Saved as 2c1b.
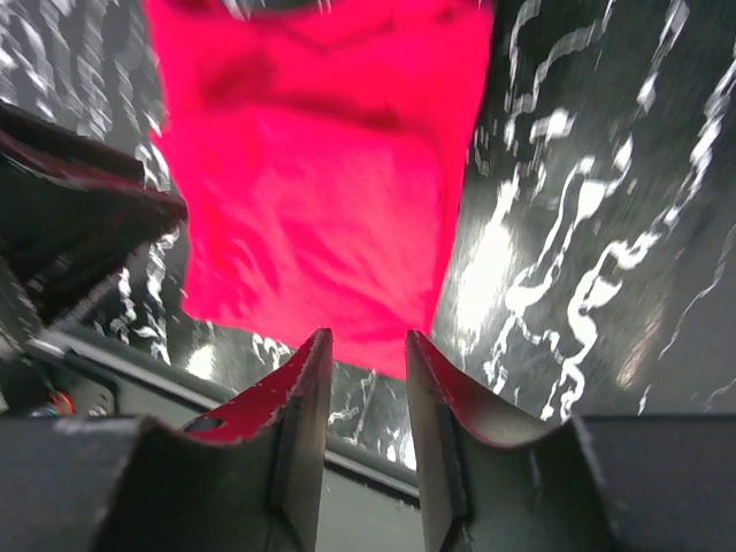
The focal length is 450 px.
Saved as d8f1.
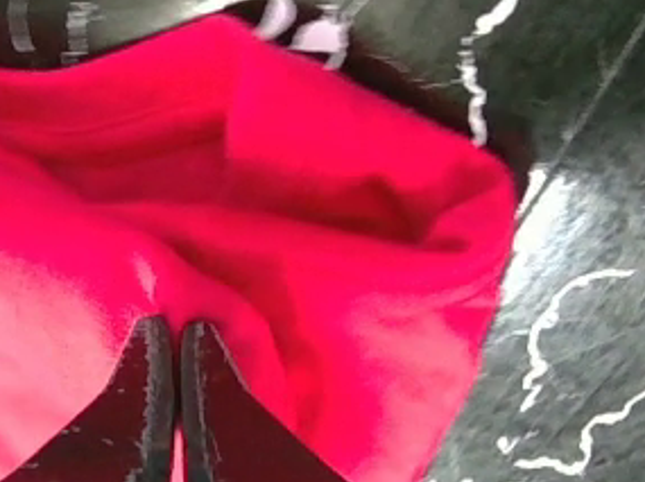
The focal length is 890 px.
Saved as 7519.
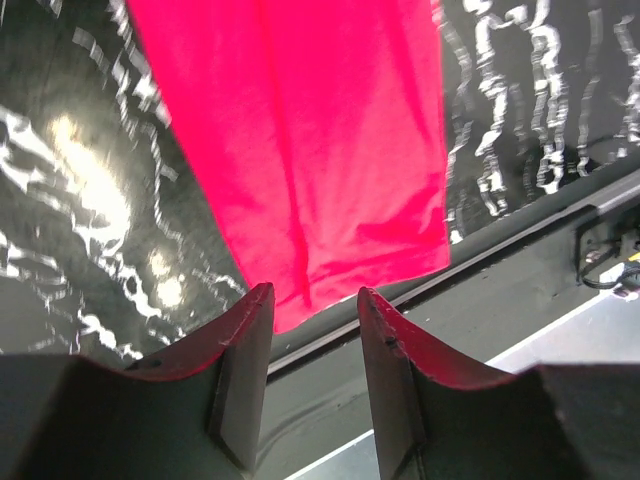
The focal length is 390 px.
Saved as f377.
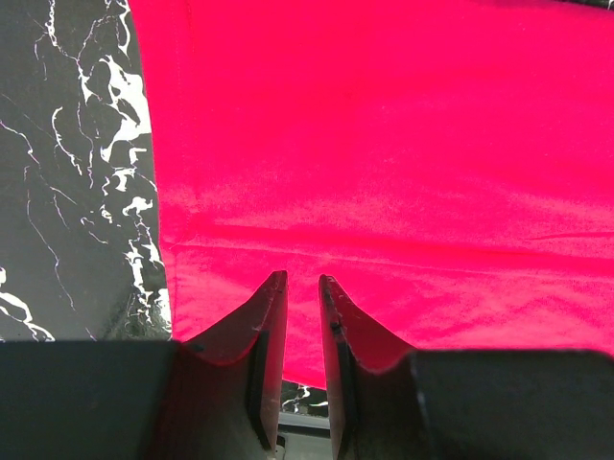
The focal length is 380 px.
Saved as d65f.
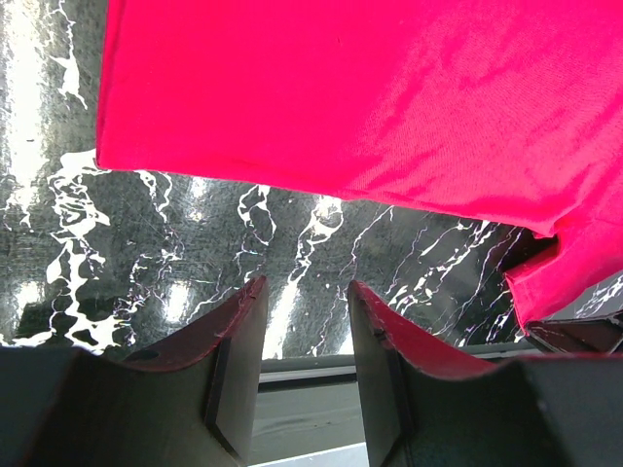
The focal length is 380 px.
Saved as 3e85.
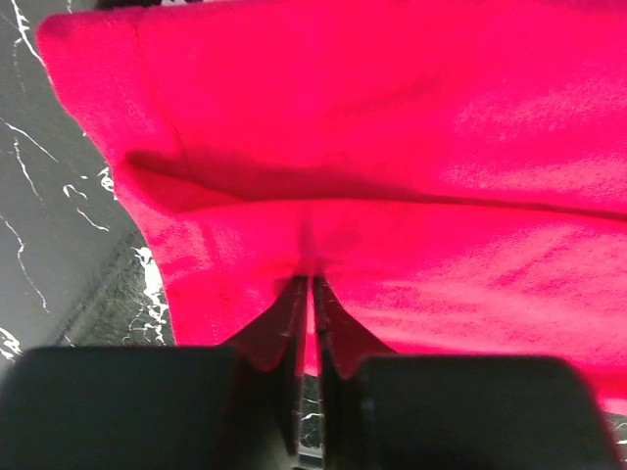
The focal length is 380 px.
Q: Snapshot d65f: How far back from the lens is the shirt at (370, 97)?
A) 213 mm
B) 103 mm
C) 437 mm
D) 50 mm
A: A
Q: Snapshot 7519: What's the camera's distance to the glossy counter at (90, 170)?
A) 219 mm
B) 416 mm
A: A
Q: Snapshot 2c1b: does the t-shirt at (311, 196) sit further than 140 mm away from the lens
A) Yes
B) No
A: A
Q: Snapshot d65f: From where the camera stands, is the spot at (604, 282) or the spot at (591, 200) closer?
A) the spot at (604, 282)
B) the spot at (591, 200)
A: B
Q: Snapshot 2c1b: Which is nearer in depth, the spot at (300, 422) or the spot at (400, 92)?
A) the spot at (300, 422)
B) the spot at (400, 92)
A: A
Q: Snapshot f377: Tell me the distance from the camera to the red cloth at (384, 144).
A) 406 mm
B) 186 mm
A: B
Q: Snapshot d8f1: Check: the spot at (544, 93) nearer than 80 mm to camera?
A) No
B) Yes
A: A
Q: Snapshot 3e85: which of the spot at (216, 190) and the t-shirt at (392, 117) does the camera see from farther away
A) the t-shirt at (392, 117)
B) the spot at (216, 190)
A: B
